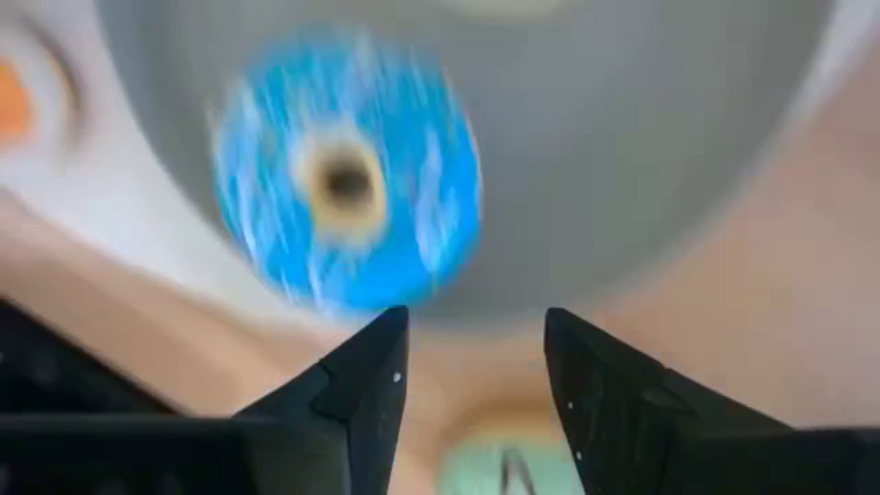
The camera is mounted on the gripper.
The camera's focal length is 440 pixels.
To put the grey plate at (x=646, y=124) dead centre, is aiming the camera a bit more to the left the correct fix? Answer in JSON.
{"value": "no"}
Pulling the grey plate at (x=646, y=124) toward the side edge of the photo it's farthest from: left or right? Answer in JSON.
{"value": "left"}
